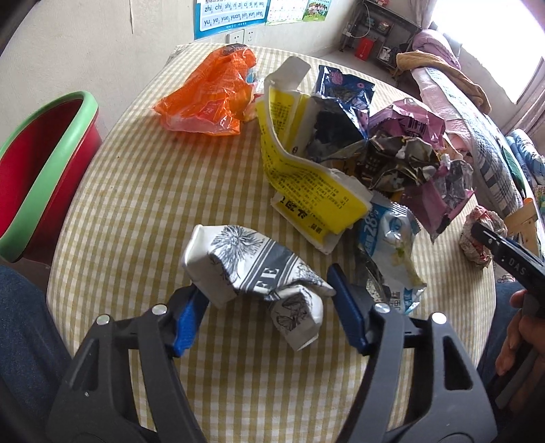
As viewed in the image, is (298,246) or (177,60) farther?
(177,60)

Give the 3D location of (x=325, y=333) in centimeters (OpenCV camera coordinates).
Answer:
(3.6, 8.0, 12.0)

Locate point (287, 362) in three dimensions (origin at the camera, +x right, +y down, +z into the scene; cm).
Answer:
(1.1, 9.5, 10.9)

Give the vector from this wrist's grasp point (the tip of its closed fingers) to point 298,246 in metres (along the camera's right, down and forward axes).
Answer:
(0.019, -0.011, 0.015)

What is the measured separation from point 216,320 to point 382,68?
2.590m

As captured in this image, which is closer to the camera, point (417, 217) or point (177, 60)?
point (417, 217)

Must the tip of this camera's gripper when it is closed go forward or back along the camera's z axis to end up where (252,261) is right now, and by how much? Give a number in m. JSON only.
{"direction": "back", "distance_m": 0.036}

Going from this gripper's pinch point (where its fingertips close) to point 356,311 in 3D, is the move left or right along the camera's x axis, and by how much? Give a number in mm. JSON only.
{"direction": "right", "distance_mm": 35}

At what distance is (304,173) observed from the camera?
0.426 ft

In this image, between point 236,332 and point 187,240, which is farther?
point 187,240

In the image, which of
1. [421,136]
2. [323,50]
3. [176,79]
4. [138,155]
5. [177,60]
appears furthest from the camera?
[323,50]

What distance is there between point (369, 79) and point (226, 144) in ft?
1.105

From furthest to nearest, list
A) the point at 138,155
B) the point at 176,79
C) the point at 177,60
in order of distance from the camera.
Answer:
1. the point at 177,60
2. the point at 176,79
3. the point at 138,155

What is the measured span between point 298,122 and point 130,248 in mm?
142

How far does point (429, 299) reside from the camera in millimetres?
142

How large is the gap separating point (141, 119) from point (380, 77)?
7.031 ft

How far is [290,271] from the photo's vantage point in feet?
0.303

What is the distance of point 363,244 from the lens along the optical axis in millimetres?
130

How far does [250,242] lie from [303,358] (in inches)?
3.38

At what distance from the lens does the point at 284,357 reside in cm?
11.0

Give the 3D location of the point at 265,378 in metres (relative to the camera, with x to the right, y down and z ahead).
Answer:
(-0.003, 0.104, 0.102)

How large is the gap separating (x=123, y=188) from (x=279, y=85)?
142 millimetres

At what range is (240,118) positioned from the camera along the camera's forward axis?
7.06 inches

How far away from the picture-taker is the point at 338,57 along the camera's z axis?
1491mm

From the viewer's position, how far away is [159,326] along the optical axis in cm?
6.3

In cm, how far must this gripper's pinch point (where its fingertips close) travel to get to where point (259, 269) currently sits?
4.0

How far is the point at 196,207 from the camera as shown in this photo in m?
0.146
